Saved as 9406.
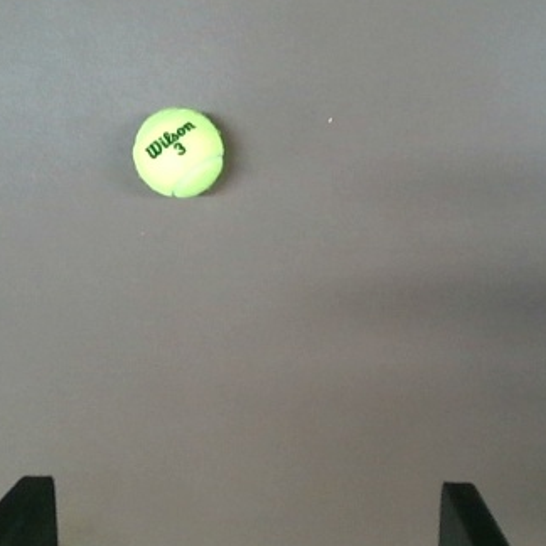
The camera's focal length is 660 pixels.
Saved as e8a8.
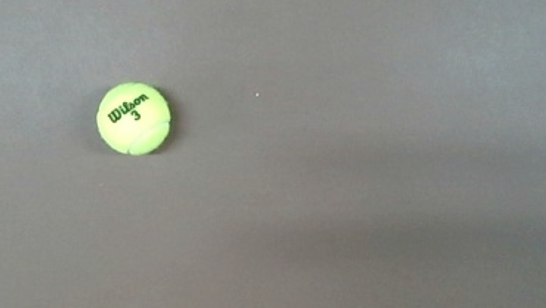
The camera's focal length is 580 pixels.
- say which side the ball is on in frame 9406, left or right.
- left
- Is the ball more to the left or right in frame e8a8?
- left
